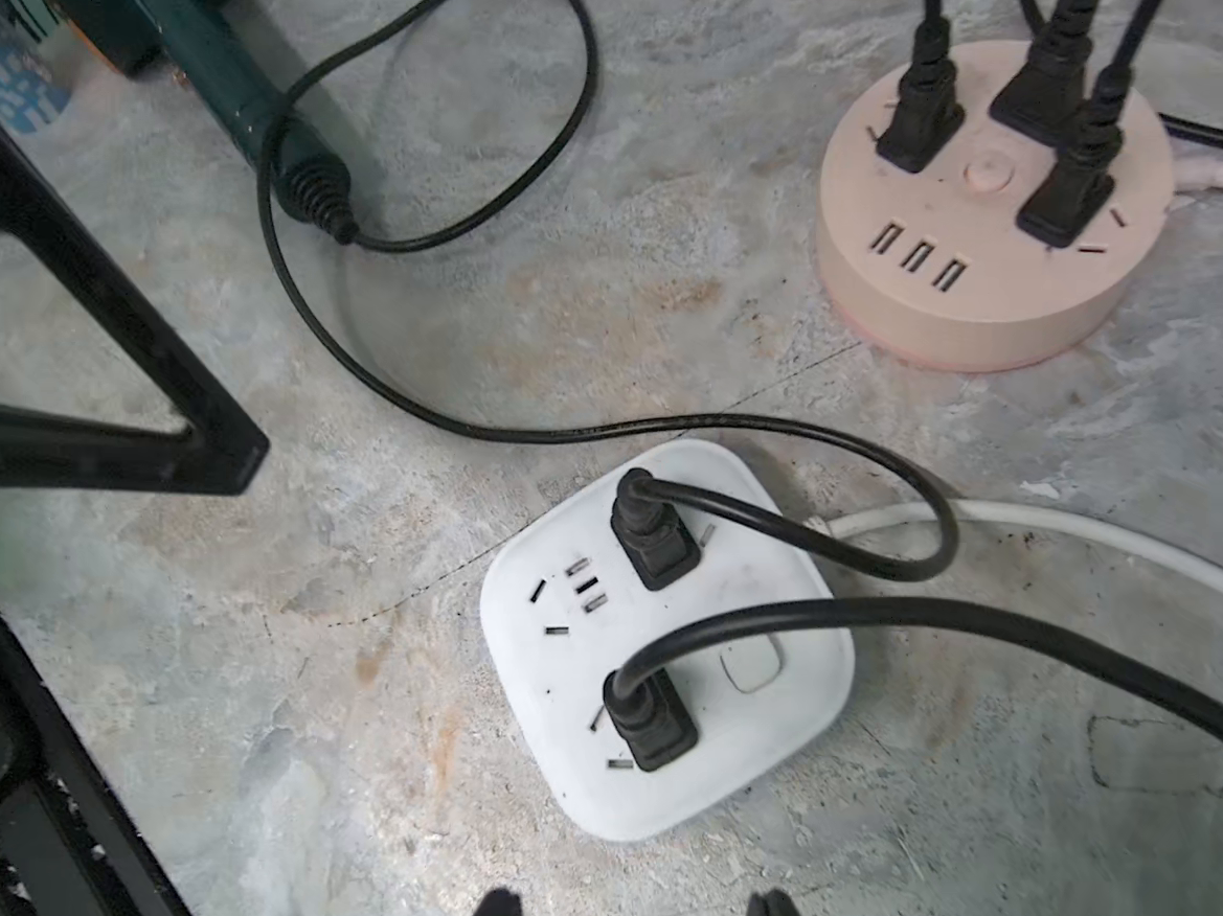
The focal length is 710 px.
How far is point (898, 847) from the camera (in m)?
0.207
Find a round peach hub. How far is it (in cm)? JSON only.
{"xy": [995, 215], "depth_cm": 23.0}
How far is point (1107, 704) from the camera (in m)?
0.208
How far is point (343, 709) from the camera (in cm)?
25.5
